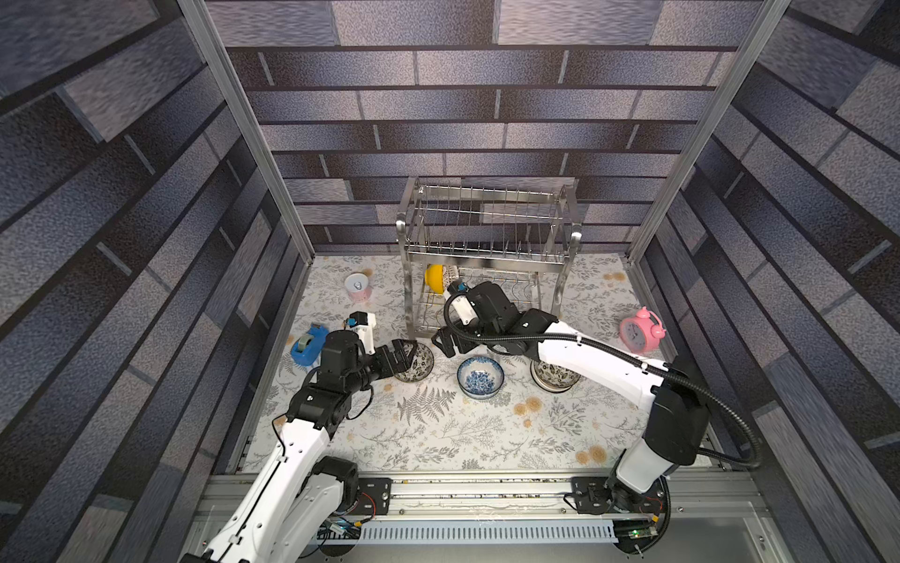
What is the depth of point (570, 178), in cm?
104.8
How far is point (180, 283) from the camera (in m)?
0.682
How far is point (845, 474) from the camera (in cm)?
59.2
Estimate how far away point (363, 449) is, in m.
0.821
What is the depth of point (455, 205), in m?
1.136
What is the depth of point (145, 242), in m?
0.602
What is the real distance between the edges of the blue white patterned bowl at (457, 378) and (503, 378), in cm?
12.0
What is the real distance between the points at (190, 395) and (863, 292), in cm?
125.5
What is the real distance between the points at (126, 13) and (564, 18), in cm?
82.4
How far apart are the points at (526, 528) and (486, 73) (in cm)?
104.2
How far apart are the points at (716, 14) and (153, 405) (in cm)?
138.9
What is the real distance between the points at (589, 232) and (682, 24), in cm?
60.2
